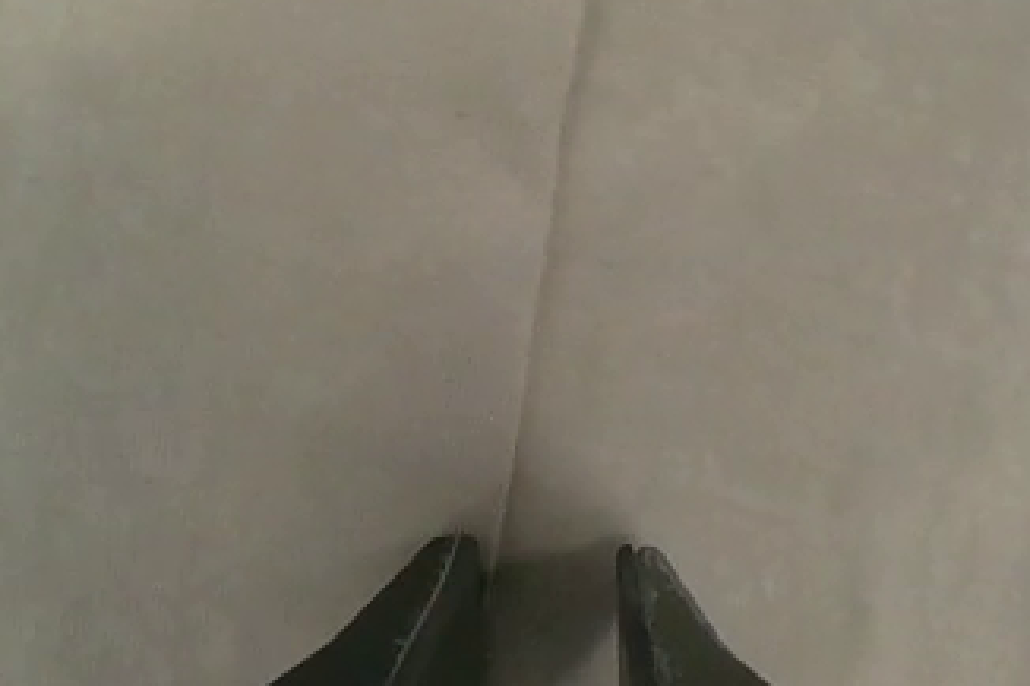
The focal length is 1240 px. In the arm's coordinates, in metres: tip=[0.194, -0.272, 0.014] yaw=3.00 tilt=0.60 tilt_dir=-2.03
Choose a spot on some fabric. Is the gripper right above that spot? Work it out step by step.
Fabric: pixel (248, 96)
Where the gripper would land: (537, 549)
Error right in the image ≈ -0.031 m
Error up in the image ≈ 0.055 m
Image right, in the arm's axes = (cos(yaw), sin(yaw)) = (cos(3.00), sin(3.00)) = (-0.990, 0.141)
Image up, in the arm's axes = (-sin(yaw), cos(yaw)) = (-0.141, -0.990)
Move = error right * image right + error up * image up = -0.031 * (-0.990, 0.141) + 0.055 * (-0.141, -0.990) = (0.023, -0.059) m
Target = tip + move = (0.194, -0.272) + (0.023, -0.059) = (0.217, -0.331) m
Distance to move = sqrt(0.023^2 + (-0.059)^2) = 0.063 m
Lined up (within 0.02 m)? 0.063 >= 0.02, so no
